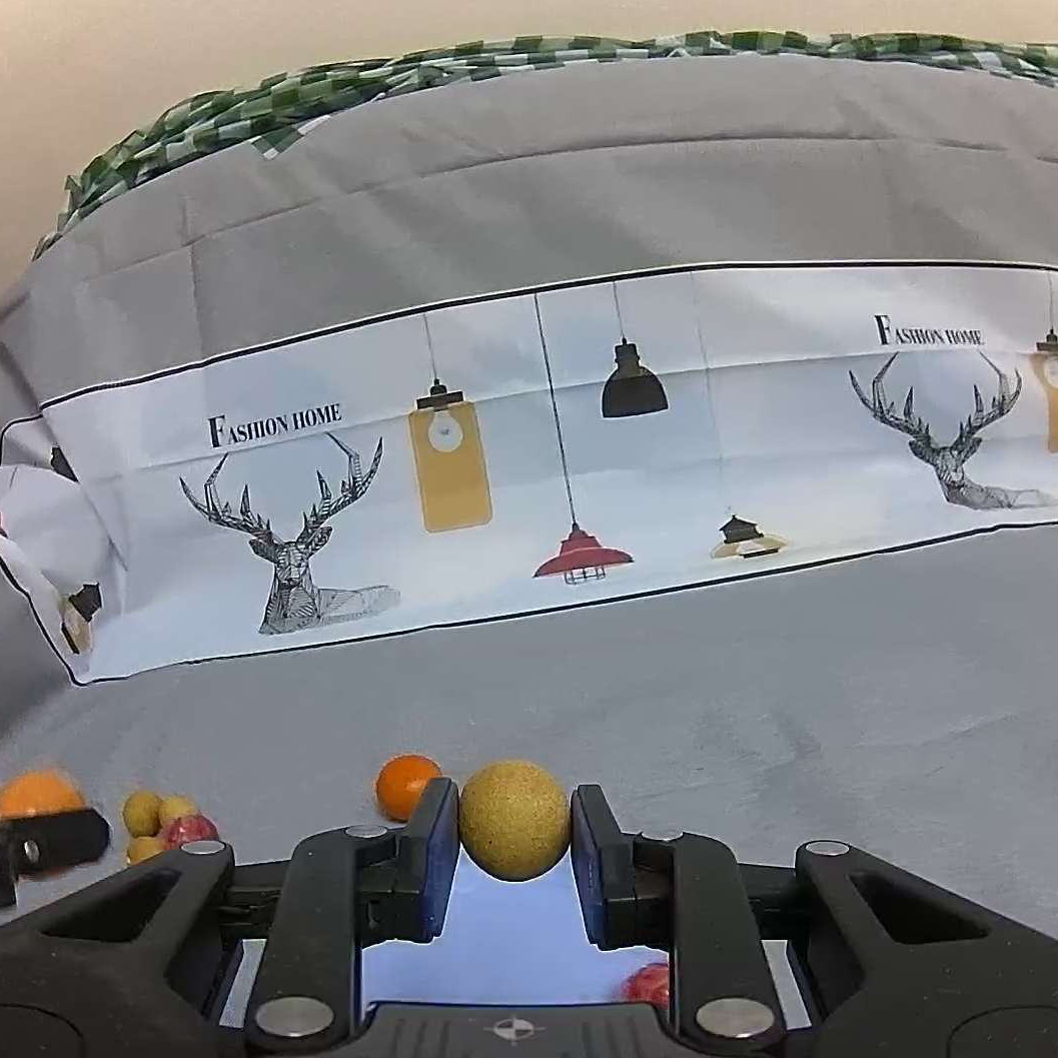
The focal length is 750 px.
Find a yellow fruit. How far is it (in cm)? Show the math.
Pixel: (514, 809)
Edge pixels: (514, 761), (514, 881)
Size in pixels = 881 − 761 = 120 px
Actual size ≈ 2.3 cm
Distance = focal length × actual size ÷ size in pixels = 750 × 2.3 ÷ 120 = 14.4 cm
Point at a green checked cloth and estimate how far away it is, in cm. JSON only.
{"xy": [192, 135], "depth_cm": 61.2}
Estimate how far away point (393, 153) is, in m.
0.58
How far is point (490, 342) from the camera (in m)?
0.62
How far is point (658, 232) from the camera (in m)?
0.58
